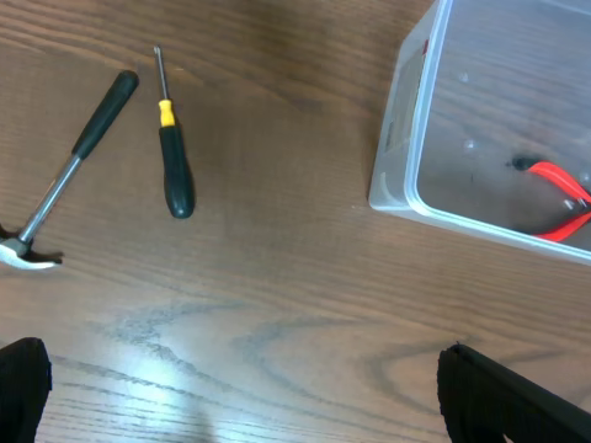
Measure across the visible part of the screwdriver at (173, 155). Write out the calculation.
Real size ≈ 15.2 cm
Endpoints: (157, 45), (183, 218)
Apparent size = √((183 − 157)² + (218 − 45)²) = 175 px
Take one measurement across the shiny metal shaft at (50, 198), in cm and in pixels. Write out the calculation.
Real size ≈ 8.2 cm
Endpoints: (22, 241), (77, 157)
Apparent size = √((77 − 22)² + (241 − 157)²) = 100 px
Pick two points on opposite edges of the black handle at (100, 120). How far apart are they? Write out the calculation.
Real size ≈ 8.4 cm
Endpoints: (77, 156), (133, 73)
Apparent size = √((133 − 77)² + (156 − 73)²) = 100 px
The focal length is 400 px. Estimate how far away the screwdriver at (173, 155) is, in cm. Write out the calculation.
Distance from the camera = focal length × real size / apparent size = 400 × 15.2 / 175 = 34.7 cm
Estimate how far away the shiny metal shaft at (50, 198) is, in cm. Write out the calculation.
Distance from the camera = focal length × real size / apparent size = 400 × 8.2 / 100 = 32.8 cm
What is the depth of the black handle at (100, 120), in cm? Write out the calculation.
Distance from the camera = focal length × real size / apparent size = 400 × 8.4 / 100 = 33.6 cm
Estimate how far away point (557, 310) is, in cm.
36.8
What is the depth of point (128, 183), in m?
0.337
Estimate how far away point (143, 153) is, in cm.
33.9
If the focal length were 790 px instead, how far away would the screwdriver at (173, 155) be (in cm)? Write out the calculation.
Distance from the camera = focal length × real size / apparent size = 790 × 15.2 / 175 = 68.6 cm
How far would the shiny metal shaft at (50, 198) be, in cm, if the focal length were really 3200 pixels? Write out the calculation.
Distance from the camera = focal length × real size / apparent size = 3200 × 8.2 / 100 = 262.4 cm
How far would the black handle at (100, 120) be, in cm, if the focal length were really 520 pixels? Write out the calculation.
Distance from the camera = focal length × real size / apparent size = 520 × 8.4 / 100 = 43.7 cm
